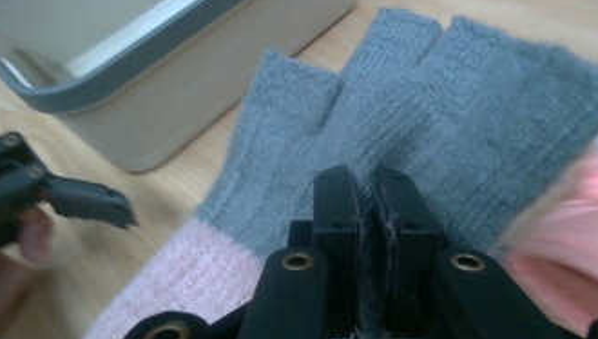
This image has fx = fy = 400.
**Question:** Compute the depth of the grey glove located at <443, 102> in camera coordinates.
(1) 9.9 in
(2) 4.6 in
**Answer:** 2

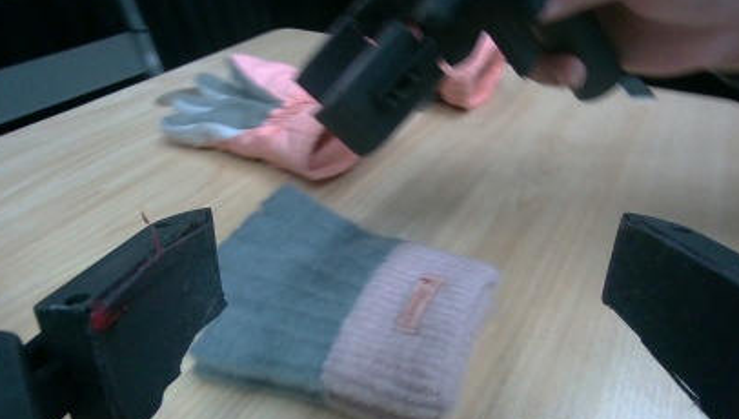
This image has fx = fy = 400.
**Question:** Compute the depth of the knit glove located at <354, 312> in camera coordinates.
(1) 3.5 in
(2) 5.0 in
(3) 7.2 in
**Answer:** 3

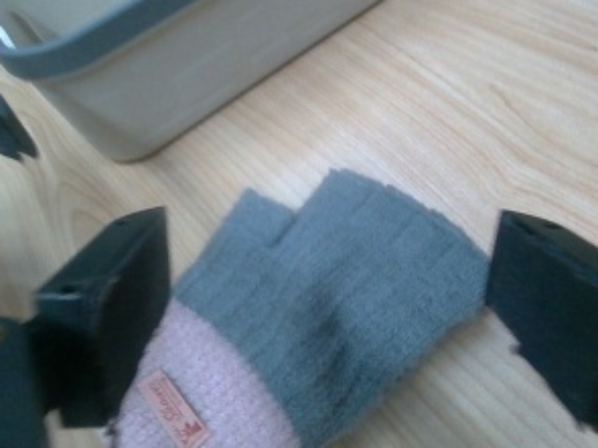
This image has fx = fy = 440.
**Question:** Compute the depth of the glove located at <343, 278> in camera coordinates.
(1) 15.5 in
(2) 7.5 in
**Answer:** 2

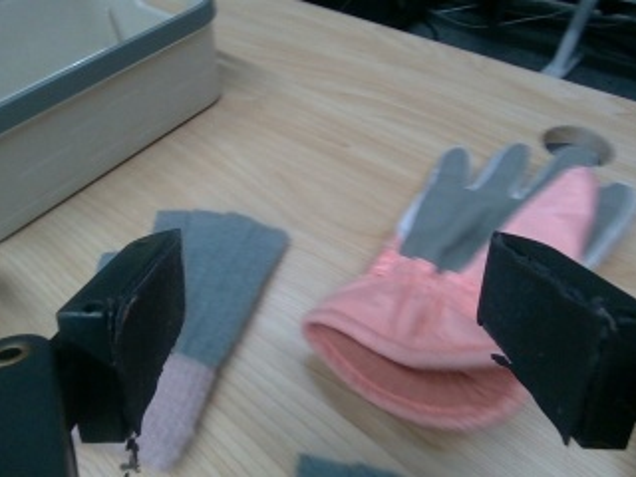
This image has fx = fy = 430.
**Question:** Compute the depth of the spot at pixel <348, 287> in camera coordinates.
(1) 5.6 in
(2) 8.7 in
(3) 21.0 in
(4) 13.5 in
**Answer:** 2

